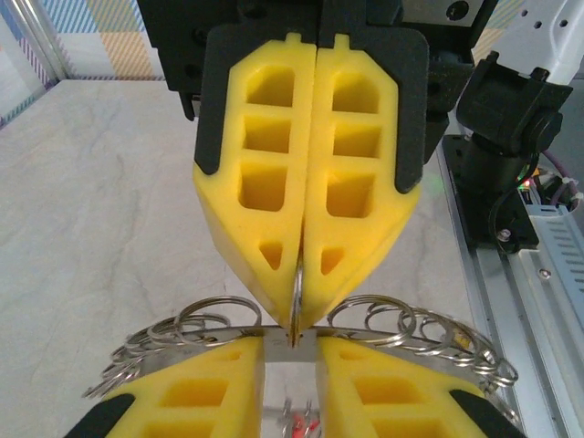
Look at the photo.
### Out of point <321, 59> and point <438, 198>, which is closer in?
Point <321, 59> is nearer.

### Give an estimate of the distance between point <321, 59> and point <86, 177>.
My estimate is 50.9 centimeters.

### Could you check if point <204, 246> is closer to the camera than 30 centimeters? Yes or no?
No

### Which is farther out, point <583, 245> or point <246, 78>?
I'd go with point <583, 245>.

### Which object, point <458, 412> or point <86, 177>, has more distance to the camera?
Point <86, 177> is the more distant one.

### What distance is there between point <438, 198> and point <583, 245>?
Close to 15.0 centimeters.

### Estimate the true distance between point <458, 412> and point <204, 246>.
About 36.3 centimeters, straight-line.

